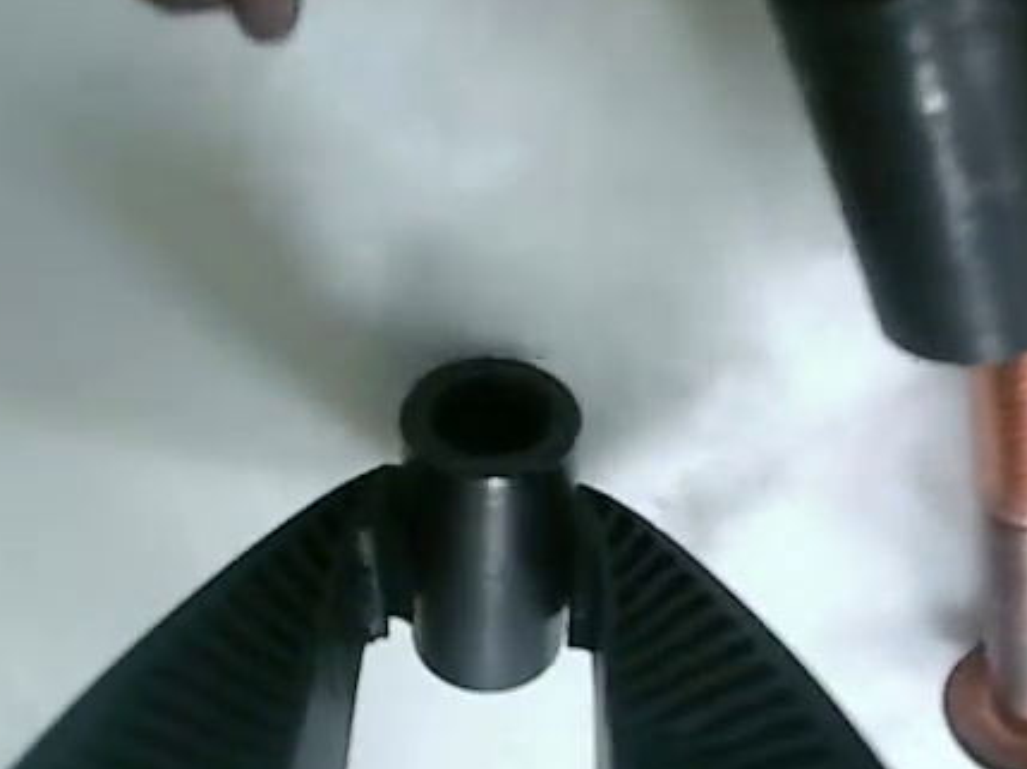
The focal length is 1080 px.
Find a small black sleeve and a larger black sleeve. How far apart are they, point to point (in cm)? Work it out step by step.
Small black sleeve: at (491, 506), depth ≈ 10.7 cm
Larger black sleeve: at (934, 120), depth ≈ 7.4 cm
Difference in the image plane ≈ 4.4 cm
Depth difference = 10.7 - 7.4 = 3.3 cm
Straight-line distance = √(difference in the image plane² + depth difference²) = √(4.4² + 3.3²) = 5.5 cm
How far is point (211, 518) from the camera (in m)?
0.135
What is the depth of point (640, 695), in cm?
9.4
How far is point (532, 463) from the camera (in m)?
0.107
